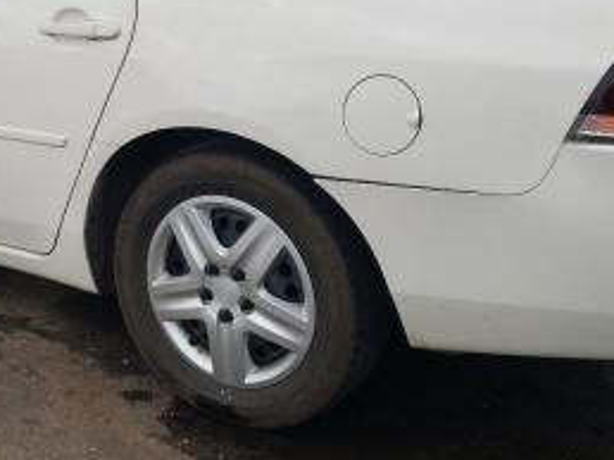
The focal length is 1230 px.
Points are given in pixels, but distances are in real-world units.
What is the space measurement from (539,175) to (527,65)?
221mm

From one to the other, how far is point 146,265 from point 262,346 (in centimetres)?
36

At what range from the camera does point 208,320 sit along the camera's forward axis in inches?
119

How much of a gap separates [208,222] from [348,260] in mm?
381

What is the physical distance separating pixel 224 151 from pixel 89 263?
0.59 m

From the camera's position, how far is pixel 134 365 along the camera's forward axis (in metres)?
3.48

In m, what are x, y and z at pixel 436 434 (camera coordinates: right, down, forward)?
(0.32, 0.51, 3.19)

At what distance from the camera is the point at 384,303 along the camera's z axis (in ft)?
9.41

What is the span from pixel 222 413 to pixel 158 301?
0.32 meters

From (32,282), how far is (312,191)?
1.57 m

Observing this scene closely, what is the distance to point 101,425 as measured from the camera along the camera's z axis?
10.3ft

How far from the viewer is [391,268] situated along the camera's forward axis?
8.96 feet

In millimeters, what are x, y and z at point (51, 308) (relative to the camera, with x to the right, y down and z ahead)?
(-803, 247, 3836)

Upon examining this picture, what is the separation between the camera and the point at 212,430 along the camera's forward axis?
10.3ft

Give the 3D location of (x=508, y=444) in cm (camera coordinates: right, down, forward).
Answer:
(49, 52, 316)

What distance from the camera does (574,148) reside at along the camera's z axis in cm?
248

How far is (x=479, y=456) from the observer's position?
3.10m

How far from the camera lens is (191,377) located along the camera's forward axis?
3119 millimetres
